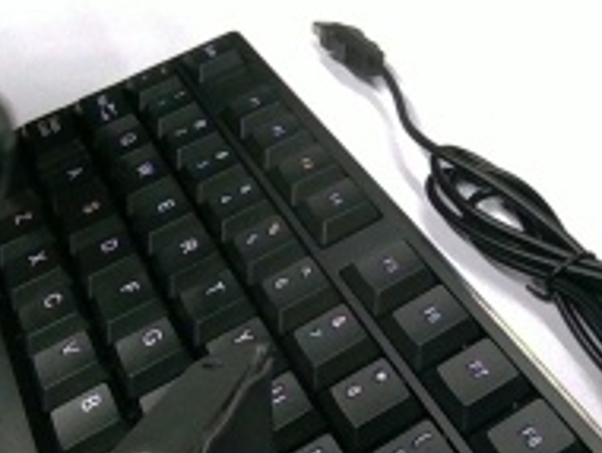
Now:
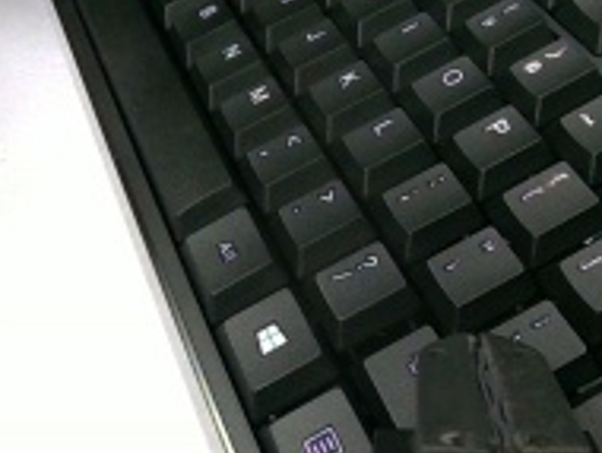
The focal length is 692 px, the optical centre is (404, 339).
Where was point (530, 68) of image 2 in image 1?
out of view
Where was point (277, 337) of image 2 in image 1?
out of view
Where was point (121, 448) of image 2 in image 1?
out of view
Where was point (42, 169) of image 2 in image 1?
out of view
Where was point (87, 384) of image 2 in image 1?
out of view
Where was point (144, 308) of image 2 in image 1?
out of view
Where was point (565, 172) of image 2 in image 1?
out of view
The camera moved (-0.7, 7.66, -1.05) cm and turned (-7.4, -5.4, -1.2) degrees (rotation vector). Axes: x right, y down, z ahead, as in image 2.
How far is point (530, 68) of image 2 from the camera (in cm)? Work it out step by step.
In image 1: out of view, so can't triangulate
Depth ≈ 14.3 cm
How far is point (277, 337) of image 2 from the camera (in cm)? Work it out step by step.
In image 1: out of view, so can't triangulate
Depth ≈ 12.6 cm
